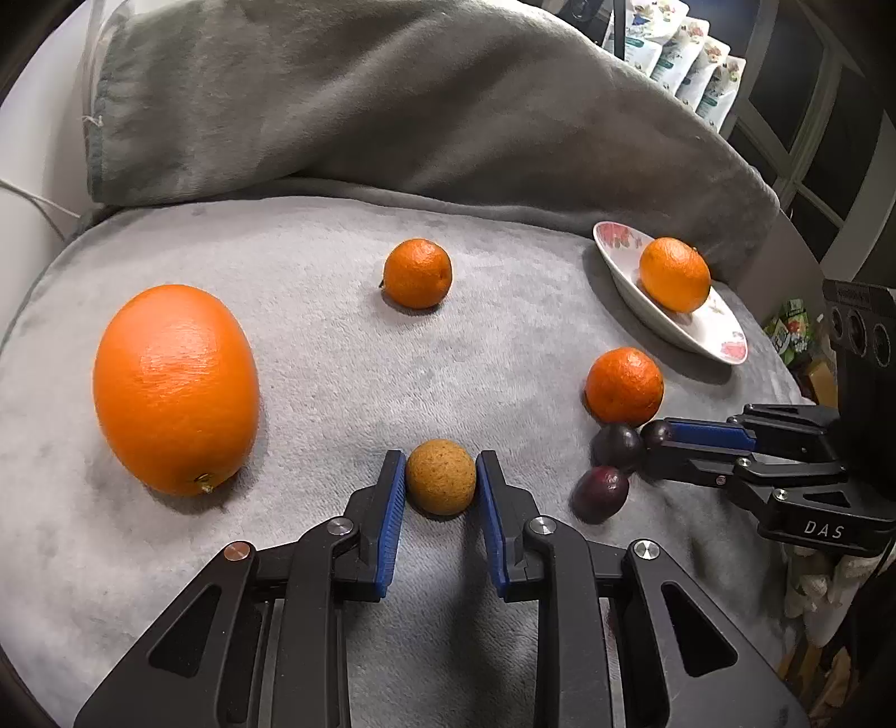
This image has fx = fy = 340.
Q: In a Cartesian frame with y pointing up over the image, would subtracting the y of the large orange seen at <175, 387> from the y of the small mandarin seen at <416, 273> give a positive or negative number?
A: positive
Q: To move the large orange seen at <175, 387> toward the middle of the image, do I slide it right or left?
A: right
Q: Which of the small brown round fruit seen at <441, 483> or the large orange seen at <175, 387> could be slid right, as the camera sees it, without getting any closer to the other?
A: the small brown round fruit
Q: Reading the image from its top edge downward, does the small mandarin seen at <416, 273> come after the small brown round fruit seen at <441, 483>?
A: no
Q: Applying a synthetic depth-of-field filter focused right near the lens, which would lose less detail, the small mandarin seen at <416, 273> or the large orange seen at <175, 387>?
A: the large orange
